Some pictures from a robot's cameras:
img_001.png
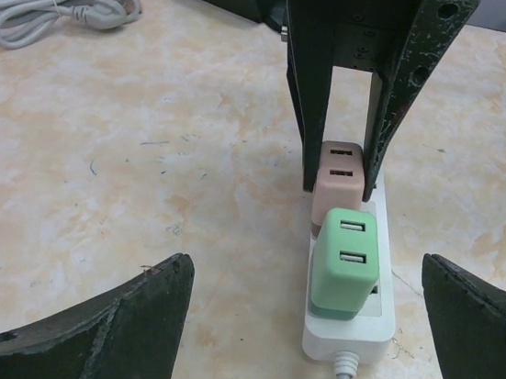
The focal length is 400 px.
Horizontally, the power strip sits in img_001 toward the right.
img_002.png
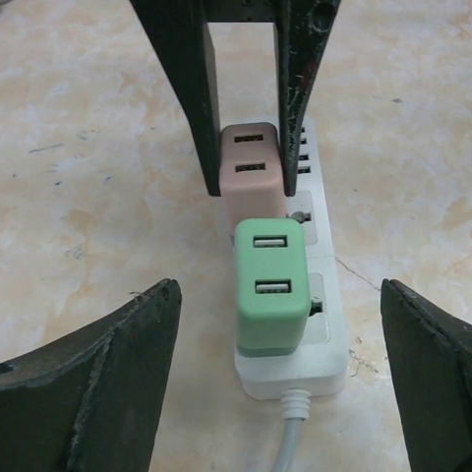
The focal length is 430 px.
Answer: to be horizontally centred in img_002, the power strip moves left.
